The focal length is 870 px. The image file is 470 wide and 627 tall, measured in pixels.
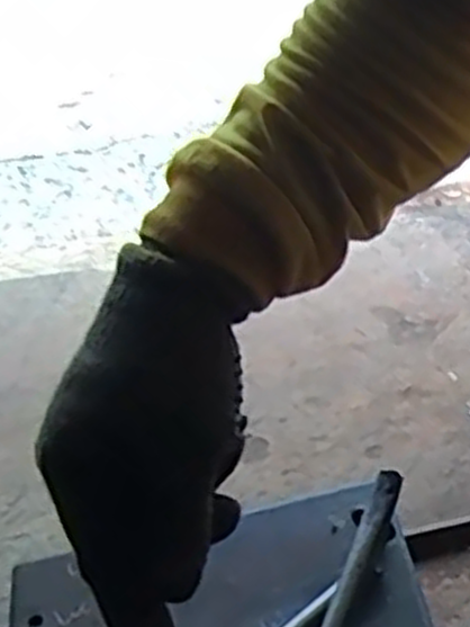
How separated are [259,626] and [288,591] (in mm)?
36

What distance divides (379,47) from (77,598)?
1.746ft

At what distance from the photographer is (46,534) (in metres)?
1.465

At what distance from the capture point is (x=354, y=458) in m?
1.492

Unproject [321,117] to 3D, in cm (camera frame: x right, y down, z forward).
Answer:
(3.7, -8.4, 36.7)

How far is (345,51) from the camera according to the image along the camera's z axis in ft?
1.194

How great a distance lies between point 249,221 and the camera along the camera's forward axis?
0.363 m

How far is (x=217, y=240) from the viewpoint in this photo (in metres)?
0.360

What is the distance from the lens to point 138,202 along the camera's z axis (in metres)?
2.694

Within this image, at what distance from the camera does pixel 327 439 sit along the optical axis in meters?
1.532

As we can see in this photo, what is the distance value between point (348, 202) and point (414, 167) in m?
0.037

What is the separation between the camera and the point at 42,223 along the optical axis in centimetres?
257.7

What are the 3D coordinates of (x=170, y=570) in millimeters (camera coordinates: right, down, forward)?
(-23, 98, 343)

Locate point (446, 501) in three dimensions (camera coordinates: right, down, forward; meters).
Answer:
(0.342, 0.301, 1.372)

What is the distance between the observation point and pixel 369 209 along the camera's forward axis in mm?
390

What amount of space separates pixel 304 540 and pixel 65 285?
1589mm

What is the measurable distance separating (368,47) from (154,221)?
11.7cm
